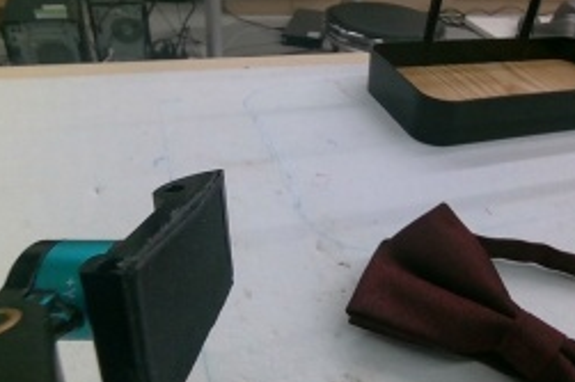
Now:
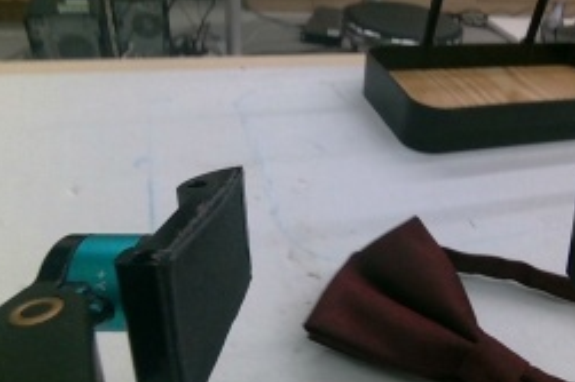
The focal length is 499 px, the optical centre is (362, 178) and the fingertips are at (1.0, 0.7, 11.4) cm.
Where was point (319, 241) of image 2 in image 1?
[344, 232]
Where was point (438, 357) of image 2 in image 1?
[479, 334]
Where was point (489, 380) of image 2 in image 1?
[530, 353]
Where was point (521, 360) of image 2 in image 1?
[558, 333]
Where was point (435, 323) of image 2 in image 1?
[474, 302]
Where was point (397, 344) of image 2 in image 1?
[438, 323]
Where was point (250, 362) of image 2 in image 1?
[294, 348]
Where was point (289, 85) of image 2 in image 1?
[295, 84]
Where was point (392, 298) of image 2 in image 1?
[428, 281]
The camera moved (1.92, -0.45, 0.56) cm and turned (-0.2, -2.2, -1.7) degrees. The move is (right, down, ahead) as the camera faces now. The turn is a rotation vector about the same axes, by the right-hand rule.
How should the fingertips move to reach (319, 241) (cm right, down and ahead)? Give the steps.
Same point in image 1: (344, 232)
Lens distortion: small
With the camera's turn undone = (344, 232) rotated by (0.2, 2.2, 1.7) degrees = (362, 230)
Shift in x = 362 − 319 = 43 px
Pixels from centre = 362 − 362 = 0 px
Depth = (focal length × move right − pixels from centre × move ahead) / shift = (499 × 1.92 − 0 × 0.56) / 43 = (958.08 − 0) / 43 = 958.08 / 43 = 22.3 cm
Right of the camera = (x − centre x) × depth / focal length = (319 − 362) × 22.3 / 499 = -1.9 cm
Down from the camera = (y − centre y) × depth / focal length = (241 − 178) × 22.3 / 499 = 2.8 cm
Offset = (right, down, depth) − fingertips = (-1.9, 2.8, 22.3) − (1.0, 0.7, 11.4) = (-2.9, 2.1, 10.9) cm
Is that point where the fingertips would close? no
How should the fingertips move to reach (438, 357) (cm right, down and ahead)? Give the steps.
Same point in image 1: (479, 334)
Lens distortion: small
With the camera's turn undone = (479, 334) rotated by (0.2, 2.2, 1.7) degrees = (495, 337)
Shift in x = 495 − 438 = 57 px
Pixels from centre = 495 − 362 = 133 px
Depth = (focal length × move right − pixels from centre × move ahead) / shift = (499 × 1.92 − 133 × 0.56) / 57 = (958.08 − 74.48) / 57 = 883.6 / 57 = 15.5 cm
Right of the camera = (x − centre x) × depth / focal length = (438 − 362) × 15.5 / 499 = 2.4 cm
Down from the camera = (y − centre y) × depth / focal length = (357 − 178) × 15.5 / 499 = 5.6 cm
Offset = (right, down, depth) − fingertips = (2.4, 5.6, 15.5) − (1.0, 0.7, 11.4) = (1.4, 4.9, 4.1) cm
Is that point where the fingertips would close? no
